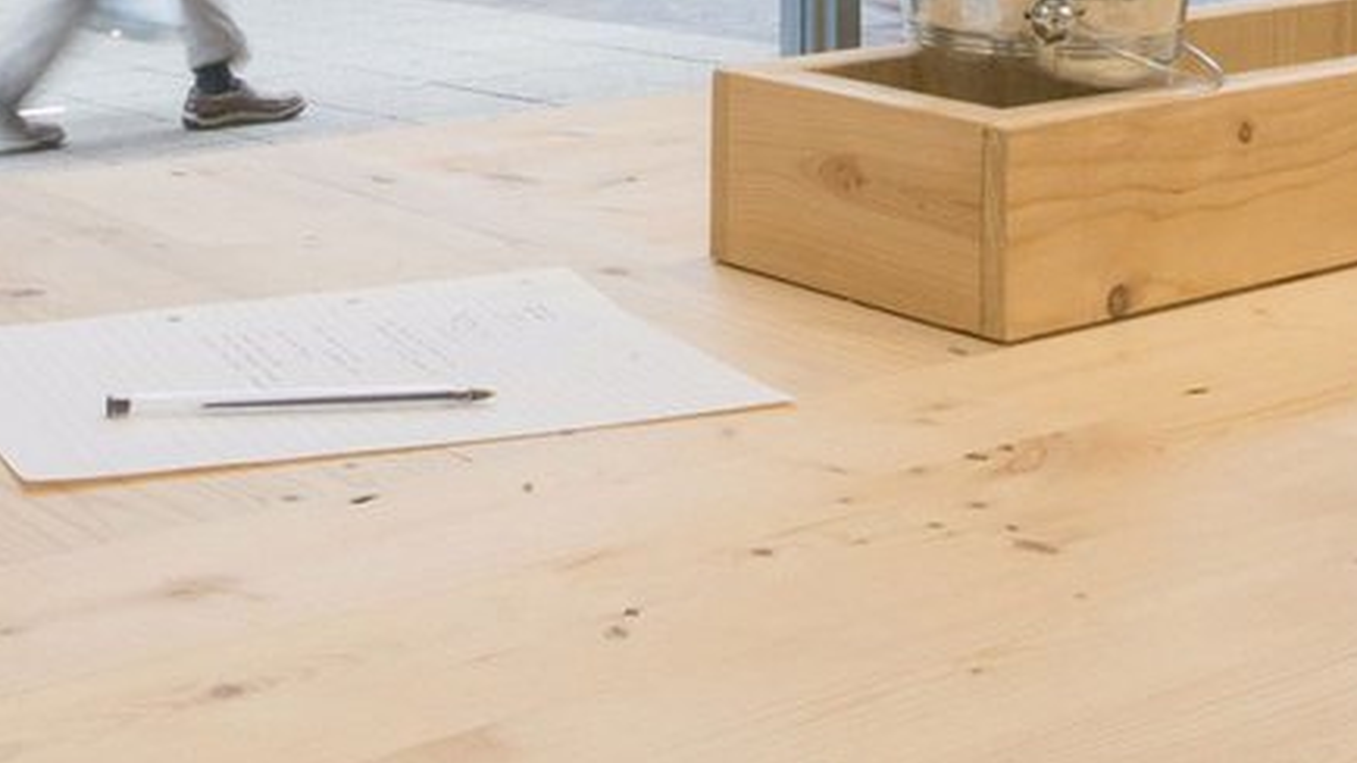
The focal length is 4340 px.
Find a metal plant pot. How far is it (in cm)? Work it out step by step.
Position in the image: (1061, 32)
Opposite edges: (905, 10), (1214, 64)
Apparent size = √((1214 − 905)² + (64 − 10)²) = 314 px
Real size ≈ 12.2 cm
Depth = focal length × real size / apparent size = 4340 × 12.2 / 314 = 168.6 cm
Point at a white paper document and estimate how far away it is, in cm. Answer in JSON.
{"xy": [326, 351], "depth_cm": 162.2}
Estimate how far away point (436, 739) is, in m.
1.296
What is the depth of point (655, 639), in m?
1.362
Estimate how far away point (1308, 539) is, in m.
1.429
